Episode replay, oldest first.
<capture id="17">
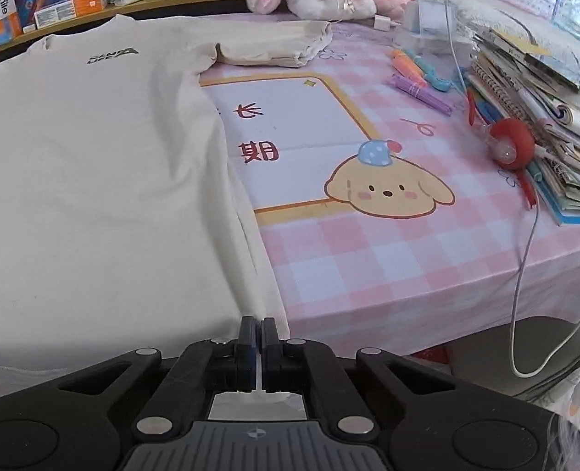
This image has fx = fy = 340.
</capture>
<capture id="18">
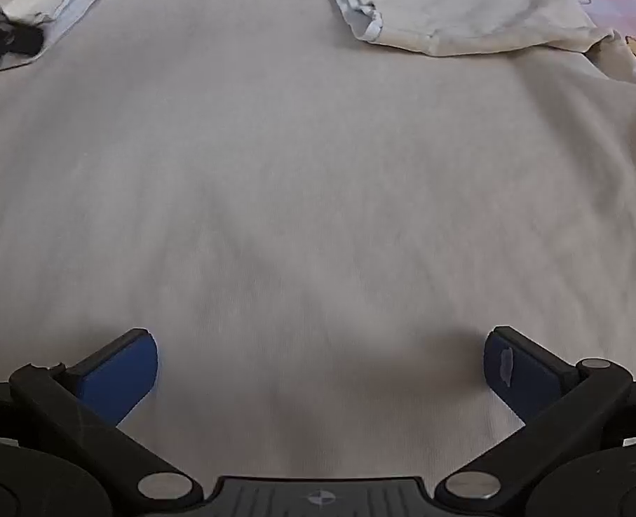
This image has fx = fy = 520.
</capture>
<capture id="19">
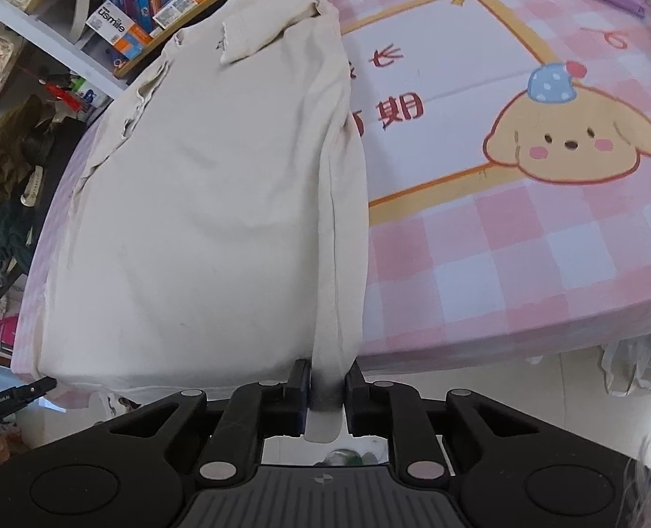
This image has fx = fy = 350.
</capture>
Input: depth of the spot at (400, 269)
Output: 15.7 centimetres
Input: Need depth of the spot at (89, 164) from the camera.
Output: 47.3 centimetres
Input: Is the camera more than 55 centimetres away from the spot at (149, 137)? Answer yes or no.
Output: no
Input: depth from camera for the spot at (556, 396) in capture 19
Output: 60.3 centimetres
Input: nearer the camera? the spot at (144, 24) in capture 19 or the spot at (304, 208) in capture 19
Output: the spot at (304, 208) in capture 19
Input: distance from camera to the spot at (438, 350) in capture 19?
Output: 13.8 centimetres
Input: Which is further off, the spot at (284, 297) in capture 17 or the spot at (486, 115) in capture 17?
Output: the spot at (486, 115) in capture 17
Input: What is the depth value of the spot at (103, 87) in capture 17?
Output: 32.3 centimetres
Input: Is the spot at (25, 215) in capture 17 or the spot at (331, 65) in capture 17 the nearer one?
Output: the spot at (25, 215) in capture 17
